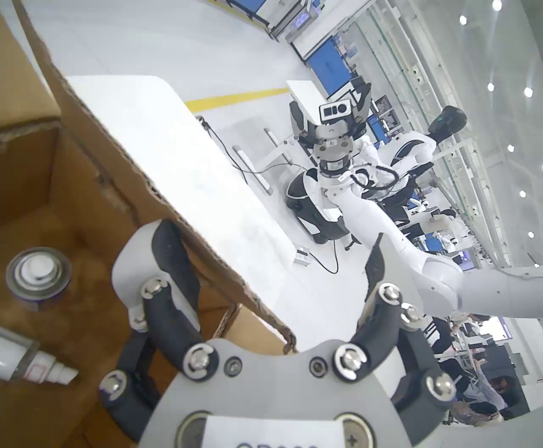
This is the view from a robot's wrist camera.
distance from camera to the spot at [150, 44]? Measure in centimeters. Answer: About 143.5 centimeters
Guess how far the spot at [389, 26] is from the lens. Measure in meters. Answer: About 5.619 meters
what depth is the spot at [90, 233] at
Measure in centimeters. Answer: About 22.8 centimeters
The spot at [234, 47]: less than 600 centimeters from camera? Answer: Yes
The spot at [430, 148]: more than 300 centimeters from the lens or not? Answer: No
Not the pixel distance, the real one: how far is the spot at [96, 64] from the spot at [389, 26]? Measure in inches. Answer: About 321.3 inches
